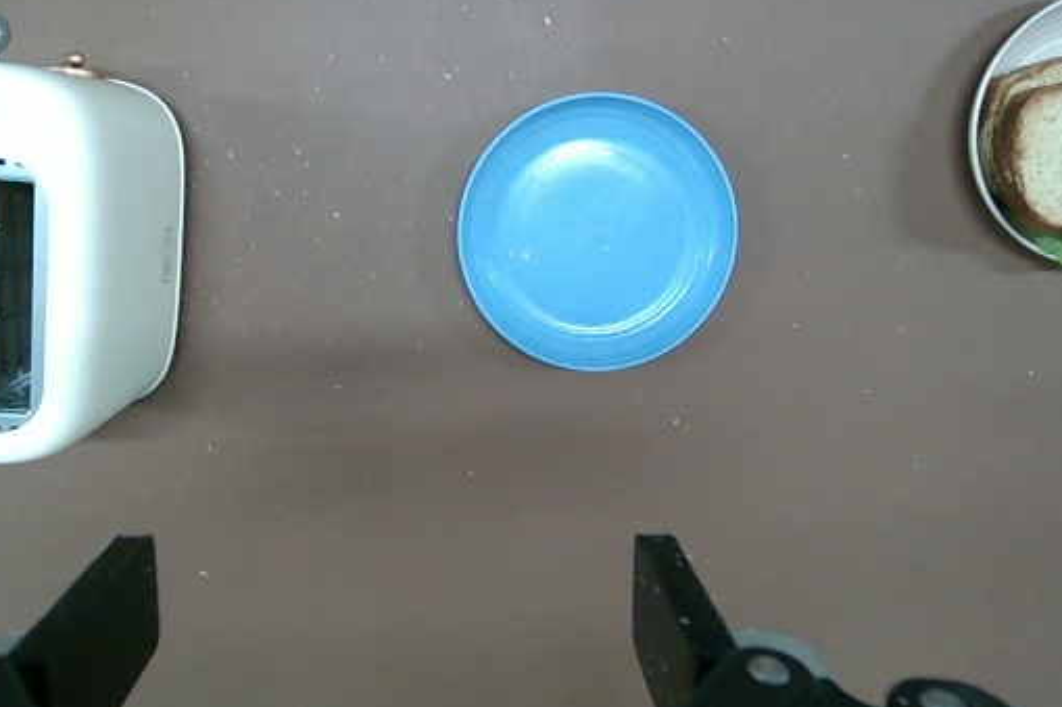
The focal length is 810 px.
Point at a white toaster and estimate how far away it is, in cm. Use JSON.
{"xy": [17, 201], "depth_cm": 44.7}
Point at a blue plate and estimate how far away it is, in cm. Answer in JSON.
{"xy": [597, 226], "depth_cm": 59.0}
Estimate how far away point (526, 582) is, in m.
0.626
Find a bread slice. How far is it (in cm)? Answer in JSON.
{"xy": [1052, 142], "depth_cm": 56.5}
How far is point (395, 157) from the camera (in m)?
0.589
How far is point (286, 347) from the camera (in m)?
0.603
